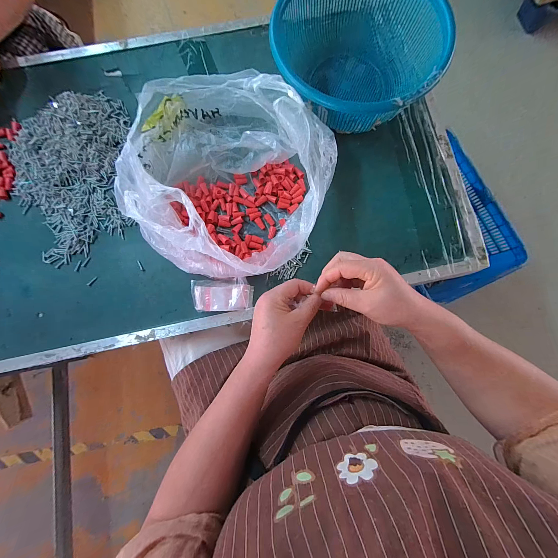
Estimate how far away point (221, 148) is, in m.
0.36
